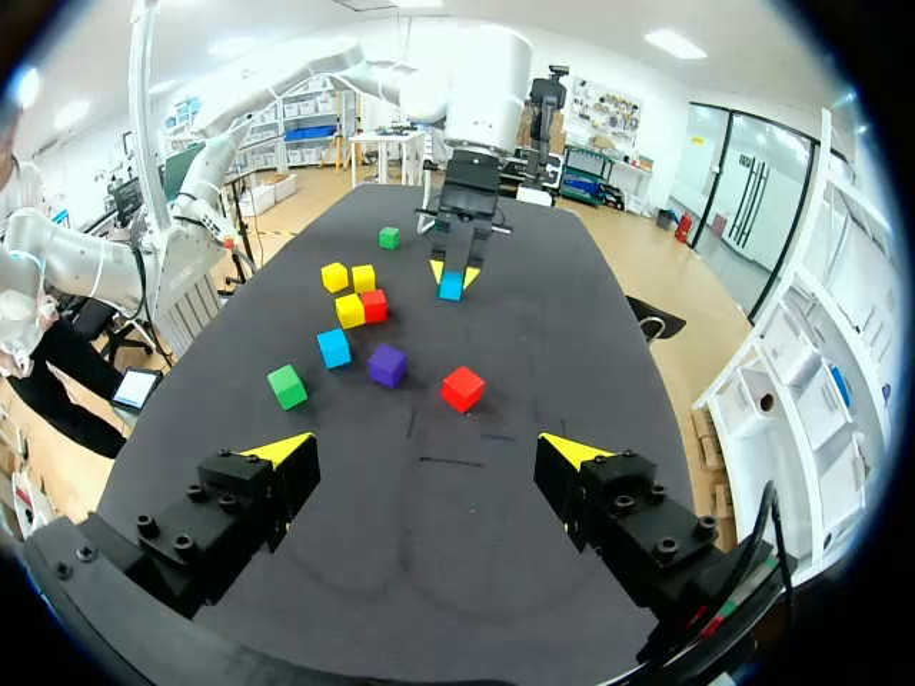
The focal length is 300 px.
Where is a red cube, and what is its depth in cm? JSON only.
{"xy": [462, 389], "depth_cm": 29.0}
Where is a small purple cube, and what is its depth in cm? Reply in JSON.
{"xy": [389, 363], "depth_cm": 30.5}
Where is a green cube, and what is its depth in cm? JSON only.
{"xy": [288, 386], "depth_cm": 27.0}
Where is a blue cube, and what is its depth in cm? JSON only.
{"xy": [332, 342], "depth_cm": 32.1}
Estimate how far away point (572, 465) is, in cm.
8.1
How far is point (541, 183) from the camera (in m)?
2.43
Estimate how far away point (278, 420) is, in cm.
27.2
